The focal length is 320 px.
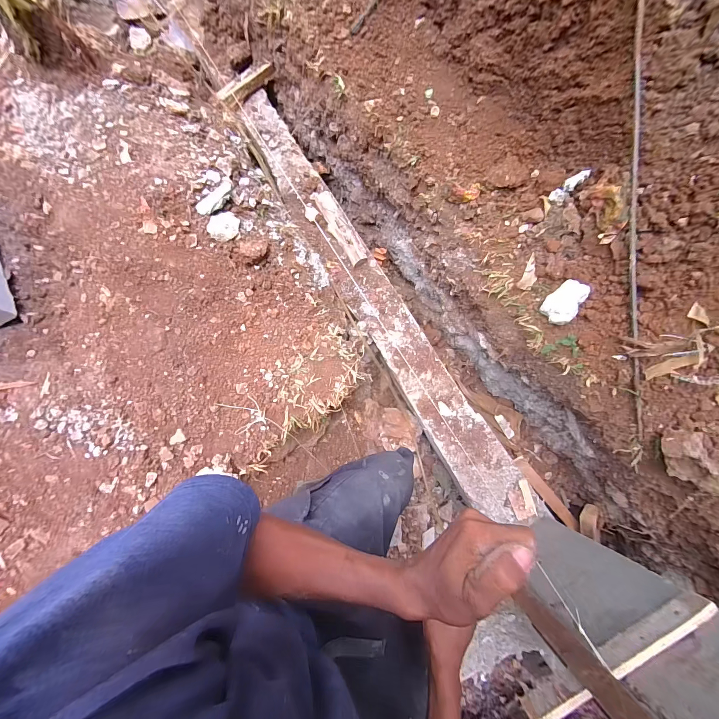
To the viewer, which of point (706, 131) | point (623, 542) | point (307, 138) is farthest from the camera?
point (307, 138)

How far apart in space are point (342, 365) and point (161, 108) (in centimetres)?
85.5

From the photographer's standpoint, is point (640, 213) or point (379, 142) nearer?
point (640, 213)

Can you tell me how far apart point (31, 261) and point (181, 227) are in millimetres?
372

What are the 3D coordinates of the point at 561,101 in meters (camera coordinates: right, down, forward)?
(0.453, -0.580, 0.711)

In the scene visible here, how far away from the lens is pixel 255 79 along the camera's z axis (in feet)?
3.71

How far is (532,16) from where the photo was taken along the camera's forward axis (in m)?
0.67

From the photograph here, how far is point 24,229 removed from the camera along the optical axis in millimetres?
777

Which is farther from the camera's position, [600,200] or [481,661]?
[481,661]

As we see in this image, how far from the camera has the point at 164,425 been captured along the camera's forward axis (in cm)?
74.8

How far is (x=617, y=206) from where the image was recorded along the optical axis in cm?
63.7

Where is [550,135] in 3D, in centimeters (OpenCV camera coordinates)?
(45.8, -53.6, 75.8)

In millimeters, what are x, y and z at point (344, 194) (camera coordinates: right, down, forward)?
(-60, -633, 1217)

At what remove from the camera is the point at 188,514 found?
0.645ft

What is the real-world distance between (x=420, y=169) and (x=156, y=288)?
0.74m

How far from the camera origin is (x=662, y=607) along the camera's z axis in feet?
1.54

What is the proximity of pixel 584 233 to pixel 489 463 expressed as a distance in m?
0.63

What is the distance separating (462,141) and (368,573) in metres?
0.98

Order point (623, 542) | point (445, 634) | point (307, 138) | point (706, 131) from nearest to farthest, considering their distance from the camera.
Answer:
point (445, 634) < point (706, 131) < point (623, 542) < point (307, 138)

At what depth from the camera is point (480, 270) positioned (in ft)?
2.75

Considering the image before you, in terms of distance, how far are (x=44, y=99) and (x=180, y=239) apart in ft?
1.70

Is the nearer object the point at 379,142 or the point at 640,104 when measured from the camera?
the point at 640,104

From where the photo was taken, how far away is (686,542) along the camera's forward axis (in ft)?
2.39
